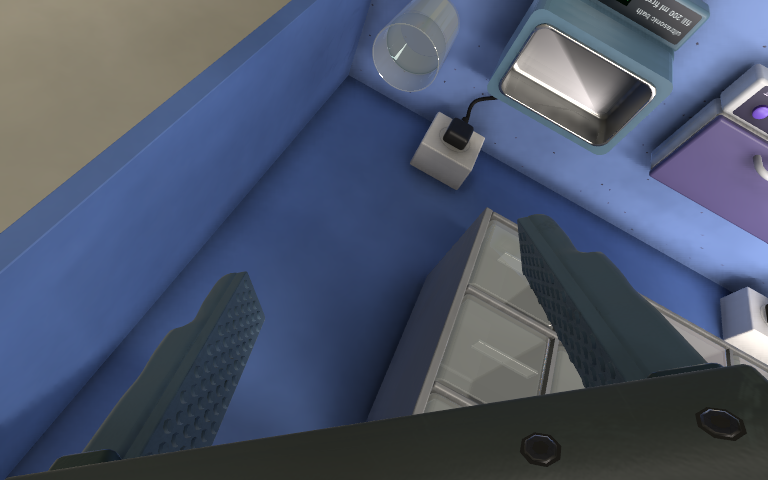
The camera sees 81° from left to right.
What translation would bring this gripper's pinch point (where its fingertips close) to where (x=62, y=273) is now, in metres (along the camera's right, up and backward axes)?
(-0.208, -0.011, -0.140)

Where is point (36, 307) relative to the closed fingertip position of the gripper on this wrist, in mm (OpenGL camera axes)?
(-219, -32, -133)

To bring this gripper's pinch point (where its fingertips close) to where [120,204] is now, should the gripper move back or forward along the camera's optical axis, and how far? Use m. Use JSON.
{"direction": "forward", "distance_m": 0.161}

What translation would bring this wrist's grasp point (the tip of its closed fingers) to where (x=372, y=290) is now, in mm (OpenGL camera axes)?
(-14, -52, -406)

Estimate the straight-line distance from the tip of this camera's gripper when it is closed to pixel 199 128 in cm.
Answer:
27.7

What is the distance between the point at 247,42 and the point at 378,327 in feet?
1.081

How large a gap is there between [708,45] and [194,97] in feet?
1.871

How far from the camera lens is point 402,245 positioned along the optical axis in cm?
60.8

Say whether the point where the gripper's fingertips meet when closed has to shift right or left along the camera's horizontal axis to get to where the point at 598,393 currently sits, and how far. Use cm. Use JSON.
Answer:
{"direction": "right", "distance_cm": 2.8}

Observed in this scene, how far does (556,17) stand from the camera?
46.8cm

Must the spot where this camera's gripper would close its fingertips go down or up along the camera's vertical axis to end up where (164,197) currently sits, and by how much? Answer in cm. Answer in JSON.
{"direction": "up", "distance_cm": 4.5}

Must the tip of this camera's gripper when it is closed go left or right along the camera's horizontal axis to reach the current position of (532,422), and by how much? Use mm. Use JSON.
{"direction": "right", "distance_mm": 19}

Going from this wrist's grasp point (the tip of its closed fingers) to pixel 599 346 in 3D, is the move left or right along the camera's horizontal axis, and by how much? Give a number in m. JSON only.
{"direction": "right", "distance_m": 0.042}

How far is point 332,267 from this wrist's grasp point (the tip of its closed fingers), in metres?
0.411

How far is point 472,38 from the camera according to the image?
0.631 metres

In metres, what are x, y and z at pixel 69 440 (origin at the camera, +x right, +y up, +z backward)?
(-0.271, -0.173, -0.390)

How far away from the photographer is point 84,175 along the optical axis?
283 mm

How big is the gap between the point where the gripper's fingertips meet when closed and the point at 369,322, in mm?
393

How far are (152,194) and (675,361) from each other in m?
0.358

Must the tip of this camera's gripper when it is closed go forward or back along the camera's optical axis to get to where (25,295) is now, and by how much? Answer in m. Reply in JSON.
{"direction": "forward", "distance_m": 0.117}
